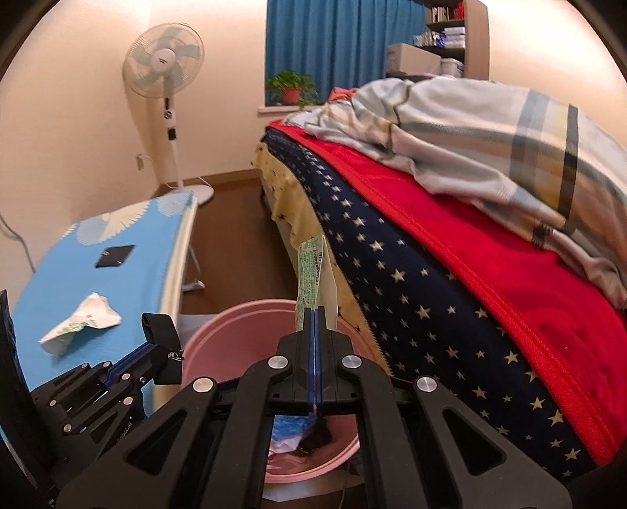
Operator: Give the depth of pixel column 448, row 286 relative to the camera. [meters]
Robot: about 0.163 meters
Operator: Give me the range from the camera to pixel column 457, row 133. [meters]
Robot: about 0.232 meters
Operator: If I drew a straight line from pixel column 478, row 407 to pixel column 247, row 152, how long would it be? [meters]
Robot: about 1.702 meters
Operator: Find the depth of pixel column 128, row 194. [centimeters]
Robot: about 91.5 centimeters
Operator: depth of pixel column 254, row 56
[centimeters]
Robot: about 108.9 centimeters
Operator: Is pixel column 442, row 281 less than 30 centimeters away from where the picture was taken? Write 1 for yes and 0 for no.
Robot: 1
